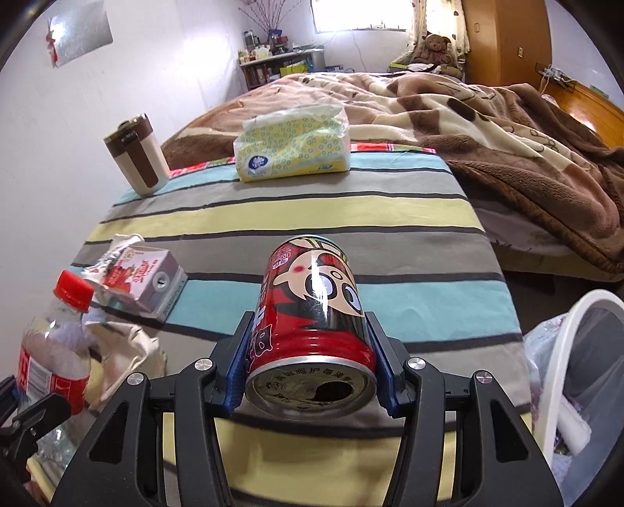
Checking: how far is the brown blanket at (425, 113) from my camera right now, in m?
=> It's 0.426 metres away.
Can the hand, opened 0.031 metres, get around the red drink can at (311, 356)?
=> no
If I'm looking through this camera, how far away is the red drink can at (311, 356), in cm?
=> It's roughly 6.8 centimetres from the lens.
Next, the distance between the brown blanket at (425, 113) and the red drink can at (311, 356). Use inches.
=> About 22.7 inches apart.
